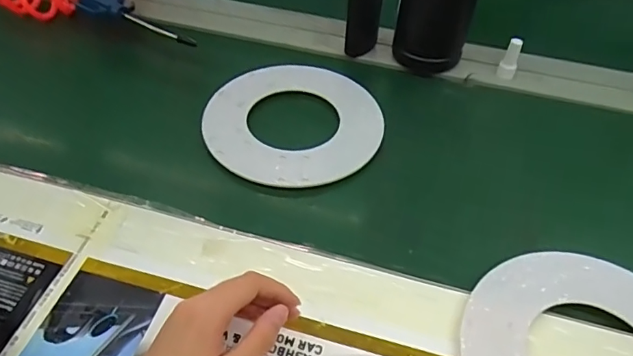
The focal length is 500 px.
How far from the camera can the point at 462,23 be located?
59.0 cm

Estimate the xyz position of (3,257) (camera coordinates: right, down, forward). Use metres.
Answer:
(-0.266, 0.067, 0.425)

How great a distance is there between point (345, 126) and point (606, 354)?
1.044ft

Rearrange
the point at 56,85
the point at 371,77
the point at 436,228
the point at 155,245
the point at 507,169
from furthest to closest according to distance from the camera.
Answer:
the point at 56,85 → the point at 371,77 → the point at 507,169 → the point at 436,228 → the point at 155,245

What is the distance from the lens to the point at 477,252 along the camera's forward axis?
48.0 cm

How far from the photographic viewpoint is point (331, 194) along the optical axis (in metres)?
0.492

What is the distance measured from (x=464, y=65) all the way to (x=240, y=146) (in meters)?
0.309

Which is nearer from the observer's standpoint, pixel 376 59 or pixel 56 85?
pixel 376 59

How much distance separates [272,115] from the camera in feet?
1.830

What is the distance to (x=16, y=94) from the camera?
711 mm

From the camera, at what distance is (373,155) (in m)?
0.525

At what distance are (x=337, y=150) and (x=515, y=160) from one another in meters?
0.208

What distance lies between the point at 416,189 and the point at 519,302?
15.2 cm

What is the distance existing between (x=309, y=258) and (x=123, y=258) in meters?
0.161

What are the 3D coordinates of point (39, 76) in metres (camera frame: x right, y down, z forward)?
(-0.401, -0.147, 0.725)

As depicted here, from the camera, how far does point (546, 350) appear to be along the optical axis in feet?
1.256

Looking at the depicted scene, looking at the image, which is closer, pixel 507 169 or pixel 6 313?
pixel 6 313

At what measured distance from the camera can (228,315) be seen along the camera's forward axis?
0.316 metres

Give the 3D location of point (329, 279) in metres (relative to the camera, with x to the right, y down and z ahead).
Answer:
(0.011, 0.086, 0.425)

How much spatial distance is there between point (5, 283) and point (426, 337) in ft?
1.118

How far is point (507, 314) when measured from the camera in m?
0.390

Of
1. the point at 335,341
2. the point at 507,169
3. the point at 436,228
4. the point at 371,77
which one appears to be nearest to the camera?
the point at 335,341
